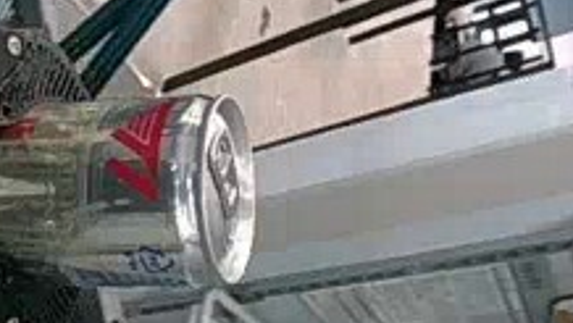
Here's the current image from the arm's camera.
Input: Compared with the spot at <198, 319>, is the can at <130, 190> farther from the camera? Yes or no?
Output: No
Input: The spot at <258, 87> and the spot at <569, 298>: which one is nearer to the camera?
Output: The spot at <569, 298>
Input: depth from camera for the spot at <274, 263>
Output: 371mm
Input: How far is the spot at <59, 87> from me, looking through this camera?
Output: 166mm
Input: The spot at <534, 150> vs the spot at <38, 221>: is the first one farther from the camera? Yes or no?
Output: Yes
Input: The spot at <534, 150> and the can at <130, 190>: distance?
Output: 203mm
